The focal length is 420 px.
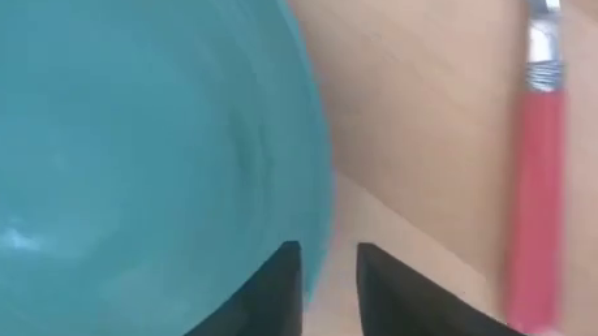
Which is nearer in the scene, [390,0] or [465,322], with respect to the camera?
[465,322]

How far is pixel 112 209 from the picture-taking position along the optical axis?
184 mm

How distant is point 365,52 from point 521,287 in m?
0.11

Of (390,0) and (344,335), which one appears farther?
(344,335)

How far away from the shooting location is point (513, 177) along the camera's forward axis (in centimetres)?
16.1

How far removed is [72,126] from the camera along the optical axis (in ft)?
0.59

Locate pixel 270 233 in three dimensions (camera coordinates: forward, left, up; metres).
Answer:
(0.178, 0.012, -0.028)

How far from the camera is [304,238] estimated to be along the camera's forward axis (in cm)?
17.7

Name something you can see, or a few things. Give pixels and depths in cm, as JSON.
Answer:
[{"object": "red-handled fork", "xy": [533, 193], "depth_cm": 15.7}]

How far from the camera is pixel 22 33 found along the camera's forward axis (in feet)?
0.57

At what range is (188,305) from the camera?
0.19 metres

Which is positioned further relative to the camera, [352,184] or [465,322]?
[352,184]

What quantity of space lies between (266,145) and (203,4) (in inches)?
2.28

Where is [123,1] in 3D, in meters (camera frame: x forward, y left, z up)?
(0.167, 0.068, 0.064)

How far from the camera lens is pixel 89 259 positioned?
0.19 metres

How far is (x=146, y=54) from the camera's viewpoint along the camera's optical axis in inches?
6.70

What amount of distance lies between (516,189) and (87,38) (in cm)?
17.9

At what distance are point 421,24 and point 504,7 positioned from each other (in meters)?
0.03
